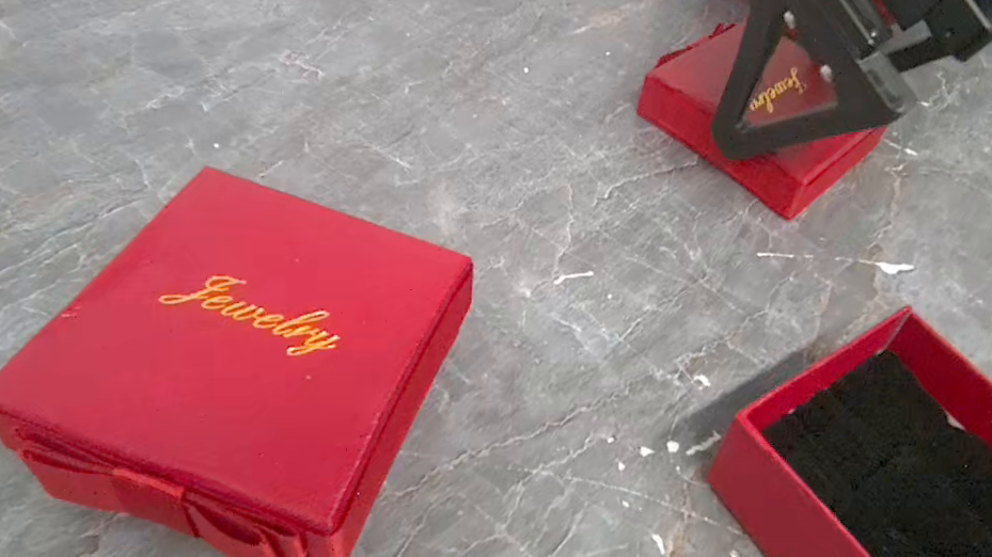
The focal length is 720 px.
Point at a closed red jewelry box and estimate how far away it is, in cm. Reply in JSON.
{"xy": [235, 364], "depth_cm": 17.3}
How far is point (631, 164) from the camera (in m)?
0.31
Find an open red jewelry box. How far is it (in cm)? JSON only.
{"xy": [922, 498], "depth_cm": 21.1}
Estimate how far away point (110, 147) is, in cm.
26.0
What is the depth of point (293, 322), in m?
0.18
